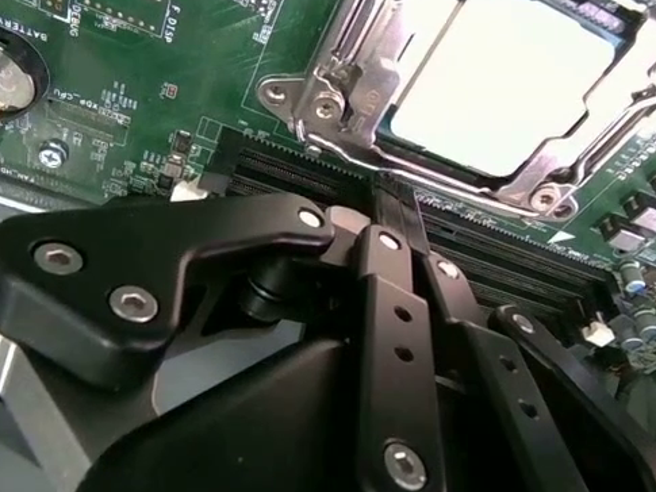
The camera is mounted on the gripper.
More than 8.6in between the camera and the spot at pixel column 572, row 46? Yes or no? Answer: no
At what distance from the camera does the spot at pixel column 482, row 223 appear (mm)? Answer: 170mm
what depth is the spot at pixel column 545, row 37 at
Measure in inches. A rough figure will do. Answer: 5in
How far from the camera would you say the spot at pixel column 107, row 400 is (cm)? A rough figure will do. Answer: 7cm
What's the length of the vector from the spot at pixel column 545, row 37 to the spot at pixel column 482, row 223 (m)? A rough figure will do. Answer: 0.07m
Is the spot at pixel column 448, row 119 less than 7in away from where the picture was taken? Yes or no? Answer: yes
